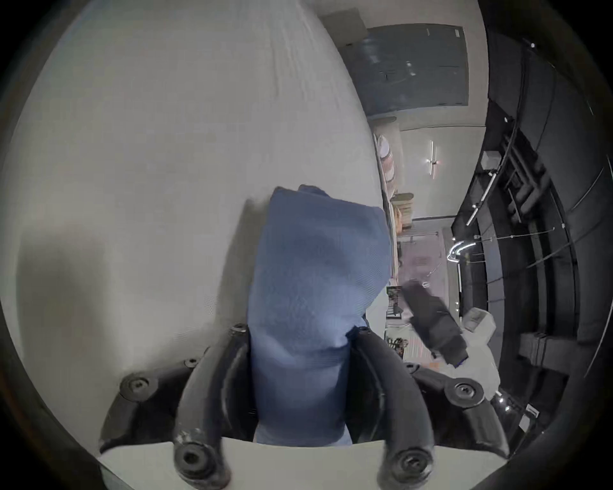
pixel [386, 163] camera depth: 2.66 m
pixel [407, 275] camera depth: 6.78 m
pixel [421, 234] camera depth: 6.25 m
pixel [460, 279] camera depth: 4.68 m
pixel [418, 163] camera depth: 3.15 m
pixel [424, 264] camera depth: 6.22 m
